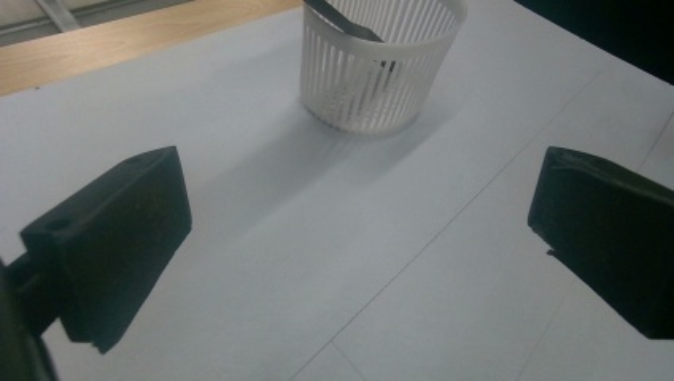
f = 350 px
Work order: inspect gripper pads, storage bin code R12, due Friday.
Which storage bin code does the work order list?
The work order lists storage bin code R12.

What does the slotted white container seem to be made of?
White plastic

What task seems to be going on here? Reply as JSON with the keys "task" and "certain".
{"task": "possibly moving an item into or out of a container", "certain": false}

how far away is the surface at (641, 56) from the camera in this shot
0.606 m, roughly.

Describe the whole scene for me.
Two dark gripper fingers are spread open over a pale surface marked with thin lines. Beyond them stands a white slotted basket with a dark utensil-like object sticking out of it. A strip of light wood runs along the upper left.

